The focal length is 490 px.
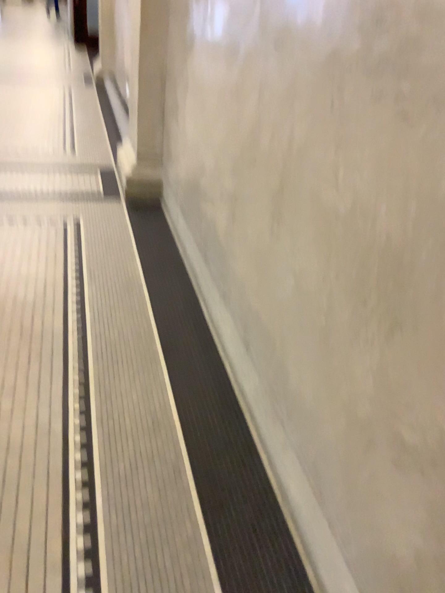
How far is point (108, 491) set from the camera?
160cm

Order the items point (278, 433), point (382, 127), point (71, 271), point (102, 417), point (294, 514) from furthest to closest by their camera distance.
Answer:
1. point (71, 271)
2. point (102, 417)
3. point (278, 433)
4. point (294, 514)
5. point (382, 127)

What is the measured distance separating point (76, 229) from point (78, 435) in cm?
179

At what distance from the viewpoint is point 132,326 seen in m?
2.37

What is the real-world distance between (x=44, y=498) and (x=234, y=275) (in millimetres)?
1054

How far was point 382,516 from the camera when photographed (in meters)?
1.07

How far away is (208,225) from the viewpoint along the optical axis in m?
2.36

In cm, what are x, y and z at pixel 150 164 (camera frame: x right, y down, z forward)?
(-53, -95, 358)

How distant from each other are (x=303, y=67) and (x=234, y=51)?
2.22 ft

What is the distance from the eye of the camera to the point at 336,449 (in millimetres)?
1265

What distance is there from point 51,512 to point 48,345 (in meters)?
0.84

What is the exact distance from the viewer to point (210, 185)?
230cm

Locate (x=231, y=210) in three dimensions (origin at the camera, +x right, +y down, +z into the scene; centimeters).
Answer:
(3, -34, 201)

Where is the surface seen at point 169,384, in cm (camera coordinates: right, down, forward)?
(-23, 38, 206)

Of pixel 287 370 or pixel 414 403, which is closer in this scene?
pixel 414 403

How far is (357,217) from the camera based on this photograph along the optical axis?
3.68 ft

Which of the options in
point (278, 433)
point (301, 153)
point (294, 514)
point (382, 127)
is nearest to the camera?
point (382, 127)

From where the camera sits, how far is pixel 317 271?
4.33 feet

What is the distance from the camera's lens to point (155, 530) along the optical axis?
59.1 inches

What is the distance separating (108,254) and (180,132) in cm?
85

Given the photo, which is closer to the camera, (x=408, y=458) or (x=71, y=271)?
(x=408, y=458)

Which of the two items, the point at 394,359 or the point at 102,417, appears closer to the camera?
the point at 394,359

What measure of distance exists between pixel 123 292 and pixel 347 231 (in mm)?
1685
